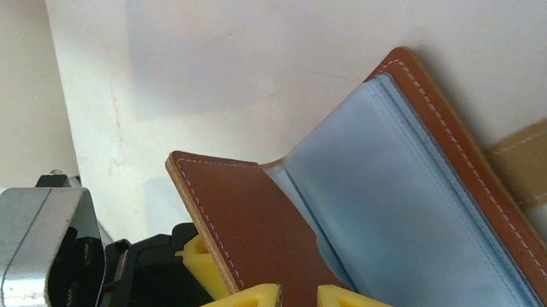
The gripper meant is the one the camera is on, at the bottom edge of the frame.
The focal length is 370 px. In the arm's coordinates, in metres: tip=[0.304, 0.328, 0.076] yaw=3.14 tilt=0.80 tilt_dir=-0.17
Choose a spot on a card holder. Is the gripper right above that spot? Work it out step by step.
Card holder: pixel (407, 216)
Spot straight below the gripper: (402, 232)
Offset right in the image ≈ 0.001 m
Offset up in the image ≈ 0.006 m
Image right, in the arm's axes = (cos(yaw), sin(yaw)) = (cos(3.14), sin(3.14)) = (-1.000, 0.002)
Image up, in the arm's axes = (-sin(yaw), cos(yaw)) = (-0.002, -1.000)
Move = offset right × image right + offset up × image up = 0.001 × (-1.000, 0.002) + 0.006 × (-0.002, -1.000) = (-0.001, -0.006) m
Goal = tip + move = (0.304, 0.328) + (-0.001, -0.006) = (0.303, 0.322) m
Distance to move = √((-0.001)² + (-0.006)²) = 0.006 m
Lined up (within 0.02 m)? 0.006 < 0.02, so yes
